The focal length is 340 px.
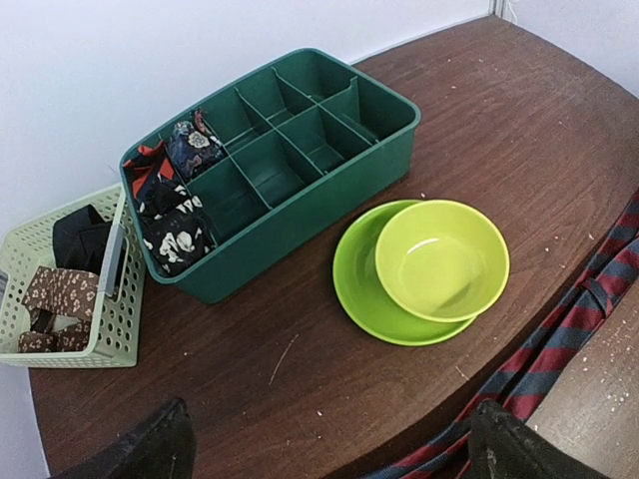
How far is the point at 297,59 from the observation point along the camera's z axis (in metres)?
0.416

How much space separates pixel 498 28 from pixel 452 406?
0.715 m

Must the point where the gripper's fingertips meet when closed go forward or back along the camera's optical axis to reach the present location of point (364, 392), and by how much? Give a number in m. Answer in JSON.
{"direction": "forward", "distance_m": 0.182}

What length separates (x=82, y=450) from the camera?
274 millimetres

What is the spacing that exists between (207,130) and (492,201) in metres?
0.345

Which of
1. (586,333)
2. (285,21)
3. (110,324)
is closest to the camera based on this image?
(586,333)

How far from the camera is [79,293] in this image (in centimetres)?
28.7

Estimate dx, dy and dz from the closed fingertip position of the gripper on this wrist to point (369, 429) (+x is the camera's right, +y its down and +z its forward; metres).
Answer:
(0.035, 0.101, 0.165)

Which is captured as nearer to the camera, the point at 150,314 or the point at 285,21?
the point at 150,314

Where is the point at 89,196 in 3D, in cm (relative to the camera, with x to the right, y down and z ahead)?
(-30.4, -6.8, 35.0)

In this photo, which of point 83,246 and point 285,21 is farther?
point 285,21

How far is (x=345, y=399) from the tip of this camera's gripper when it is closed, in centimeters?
19.8

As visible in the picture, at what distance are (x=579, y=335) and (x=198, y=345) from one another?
15.13 inches

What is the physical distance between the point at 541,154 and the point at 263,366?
41.8cm

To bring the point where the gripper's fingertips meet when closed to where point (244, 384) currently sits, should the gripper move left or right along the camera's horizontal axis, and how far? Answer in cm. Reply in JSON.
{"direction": "left", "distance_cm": 8.1}

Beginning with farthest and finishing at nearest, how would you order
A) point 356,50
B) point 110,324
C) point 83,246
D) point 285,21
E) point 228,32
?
point 356,50 → point 285,21 → point 228,32 → point 83,246 → point 110,324

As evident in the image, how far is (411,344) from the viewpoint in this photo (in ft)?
0.886

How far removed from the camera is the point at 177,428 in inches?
3.29

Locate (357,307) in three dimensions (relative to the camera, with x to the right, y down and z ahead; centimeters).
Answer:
(2.7, 5.3, 30.1)

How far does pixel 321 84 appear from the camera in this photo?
0.445 meters

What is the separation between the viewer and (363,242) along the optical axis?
0.335m

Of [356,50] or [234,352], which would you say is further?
[356,50]

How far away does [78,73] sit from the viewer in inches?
12.31

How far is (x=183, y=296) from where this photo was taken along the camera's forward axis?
1.155ft

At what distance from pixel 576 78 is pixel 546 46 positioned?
119mm

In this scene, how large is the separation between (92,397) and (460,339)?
413 millimetres

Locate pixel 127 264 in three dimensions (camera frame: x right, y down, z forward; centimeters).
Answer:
(-22.8, 1.8, 33.5)
